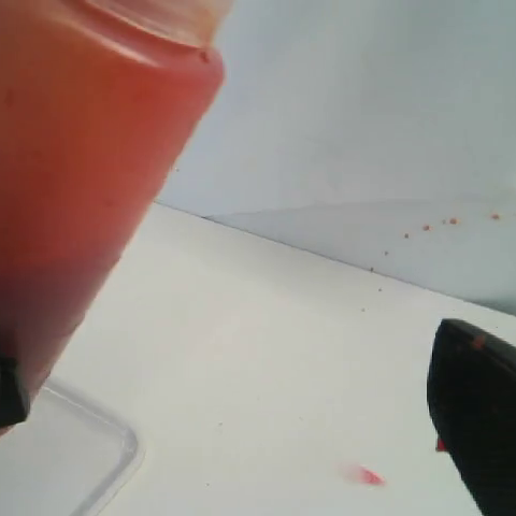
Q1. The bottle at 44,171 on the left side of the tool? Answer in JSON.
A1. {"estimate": true}

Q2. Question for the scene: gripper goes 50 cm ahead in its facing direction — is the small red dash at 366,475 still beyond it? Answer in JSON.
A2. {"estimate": false}

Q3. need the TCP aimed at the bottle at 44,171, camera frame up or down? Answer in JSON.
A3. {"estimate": "up"}

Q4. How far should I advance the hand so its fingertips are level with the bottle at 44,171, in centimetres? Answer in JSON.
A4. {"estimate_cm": 0.9}

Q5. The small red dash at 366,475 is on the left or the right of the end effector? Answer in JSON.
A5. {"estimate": "right"}

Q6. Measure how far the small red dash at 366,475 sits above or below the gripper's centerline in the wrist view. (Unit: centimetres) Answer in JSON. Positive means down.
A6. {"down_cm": 23.7}

